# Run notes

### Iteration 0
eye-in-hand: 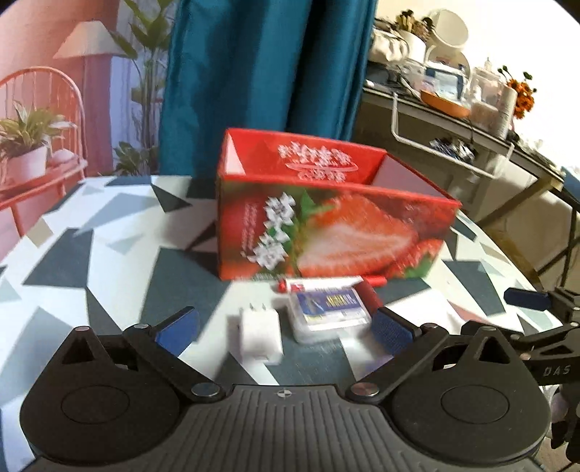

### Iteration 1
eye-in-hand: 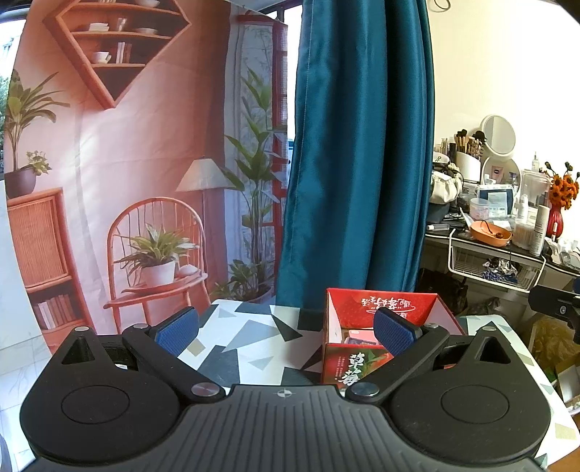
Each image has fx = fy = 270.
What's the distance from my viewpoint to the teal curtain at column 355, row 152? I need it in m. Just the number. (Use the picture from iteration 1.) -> 0.574
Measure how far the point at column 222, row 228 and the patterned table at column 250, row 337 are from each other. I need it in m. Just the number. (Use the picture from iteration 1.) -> 0.590
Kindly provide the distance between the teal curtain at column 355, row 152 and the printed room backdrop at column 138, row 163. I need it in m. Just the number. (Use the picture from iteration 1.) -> 0.702
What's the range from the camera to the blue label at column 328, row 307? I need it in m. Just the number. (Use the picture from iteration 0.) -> 0.264
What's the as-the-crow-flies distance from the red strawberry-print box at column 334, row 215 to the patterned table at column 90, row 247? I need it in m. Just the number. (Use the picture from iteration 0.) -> 0.324
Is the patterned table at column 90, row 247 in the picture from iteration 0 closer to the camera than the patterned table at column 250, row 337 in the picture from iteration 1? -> Yes.
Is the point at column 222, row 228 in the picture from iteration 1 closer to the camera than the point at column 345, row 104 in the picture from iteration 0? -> No.
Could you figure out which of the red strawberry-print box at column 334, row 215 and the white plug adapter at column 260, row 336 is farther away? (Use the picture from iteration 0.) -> red strawberry-print box
